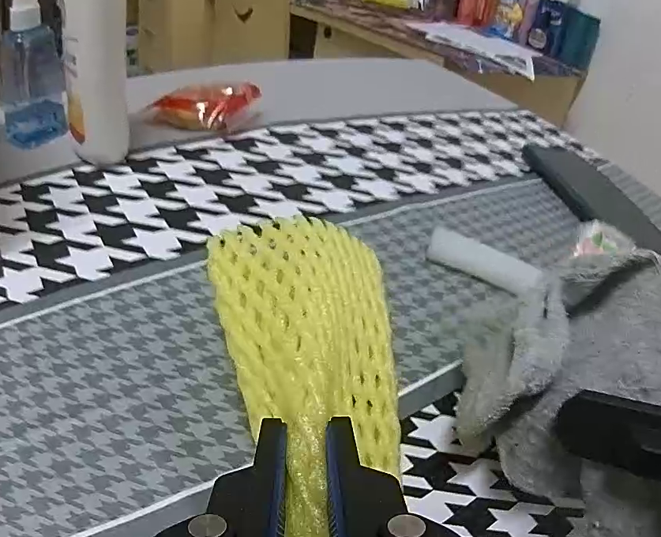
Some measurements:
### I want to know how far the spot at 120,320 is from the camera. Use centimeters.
19.0

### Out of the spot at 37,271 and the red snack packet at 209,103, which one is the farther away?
red snack packet at 209,103

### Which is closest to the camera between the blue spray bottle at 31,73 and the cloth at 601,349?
cloth

